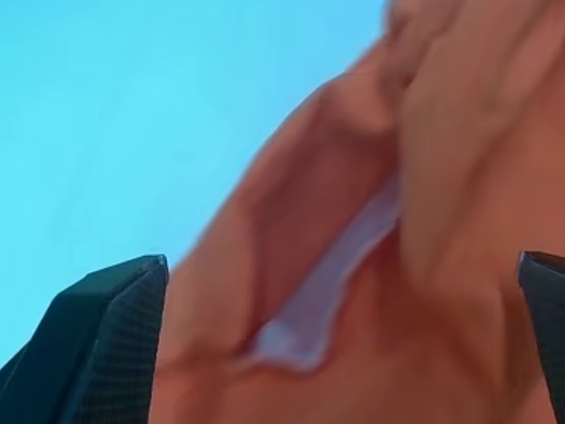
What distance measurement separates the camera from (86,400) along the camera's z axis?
0.068m

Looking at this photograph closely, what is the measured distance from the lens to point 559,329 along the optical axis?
0.090 metres

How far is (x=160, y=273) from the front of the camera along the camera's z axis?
0.333 ft

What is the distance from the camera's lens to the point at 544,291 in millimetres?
95

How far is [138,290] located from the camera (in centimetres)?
9.0

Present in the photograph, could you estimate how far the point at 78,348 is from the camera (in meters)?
0.070

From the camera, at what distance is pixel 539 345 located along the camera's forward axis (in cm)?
9.7

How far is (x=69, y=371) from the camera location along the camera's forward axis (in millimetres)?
67

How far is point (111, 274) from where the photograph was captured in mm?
92
